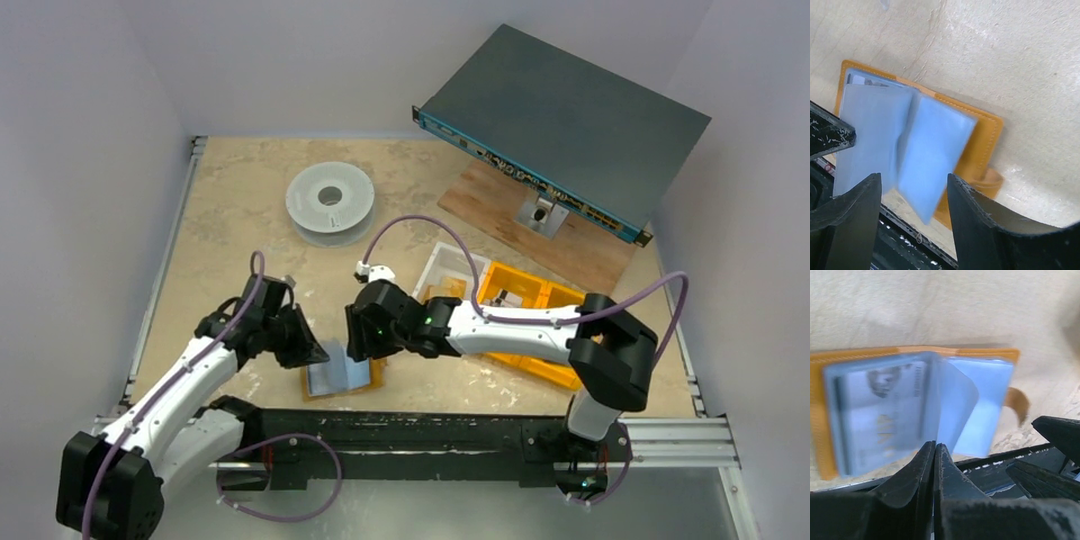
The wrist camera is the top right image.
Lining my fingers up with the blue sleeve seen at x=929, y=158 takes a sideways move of 0.5 inches right.
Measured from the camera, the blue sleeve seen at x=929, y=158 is 7.8 inches away.
